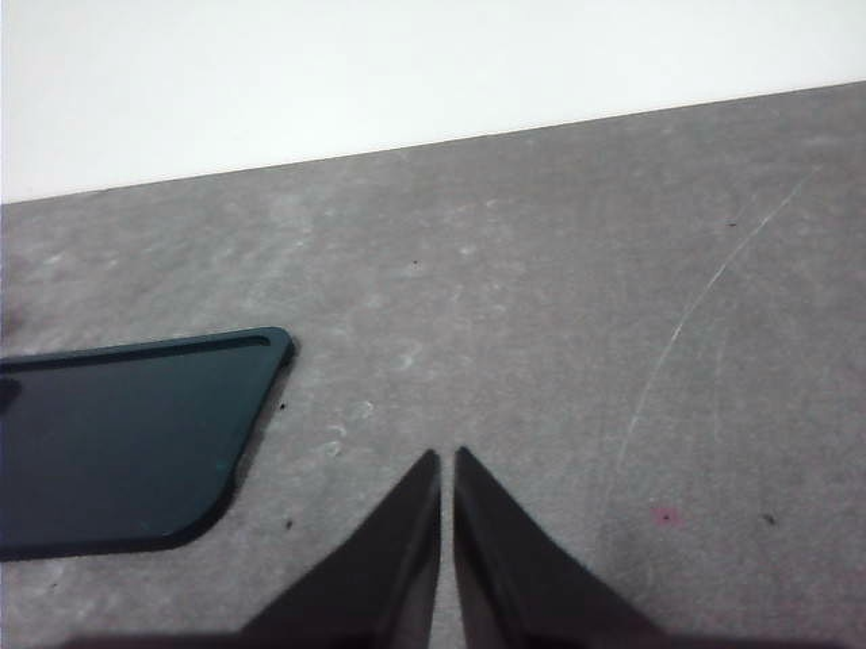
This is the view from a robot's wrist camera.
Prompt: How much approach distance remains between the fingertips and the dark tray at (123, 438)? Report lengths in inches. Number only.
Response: 7.3

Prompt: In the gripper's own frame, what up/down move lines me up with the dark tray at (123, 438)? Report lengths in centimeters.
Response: down by 10.8

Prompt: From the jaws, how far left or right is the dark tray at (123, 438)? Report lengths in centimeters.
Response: left by 17.5

